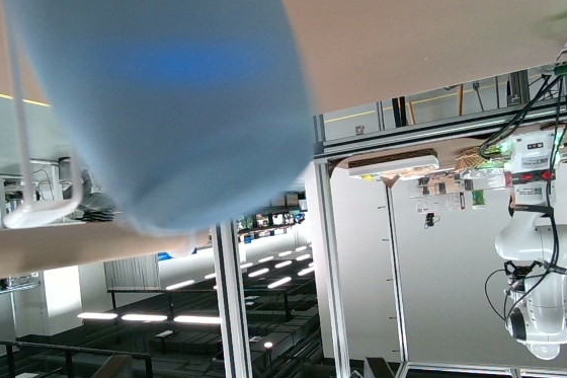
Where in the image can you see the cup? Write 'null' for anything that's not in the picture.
[162, 101]
